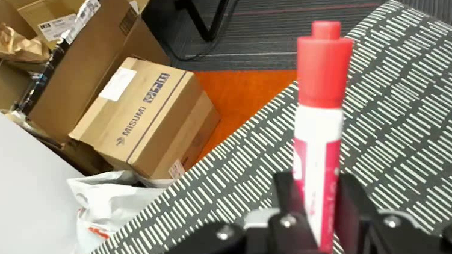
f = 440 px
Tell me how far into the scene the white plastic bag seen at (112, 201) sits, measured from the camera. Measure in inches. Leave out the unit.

36.5

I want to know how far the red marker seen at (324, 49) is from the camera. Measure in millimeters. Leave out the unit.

145

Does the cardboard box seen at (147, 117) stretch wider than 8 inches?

Yes

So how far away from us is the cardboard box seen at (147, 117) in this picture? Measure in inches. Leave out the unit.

42.6

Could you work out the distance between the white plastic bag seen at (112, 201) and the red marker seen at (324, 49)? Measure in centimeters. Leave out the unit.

84.1

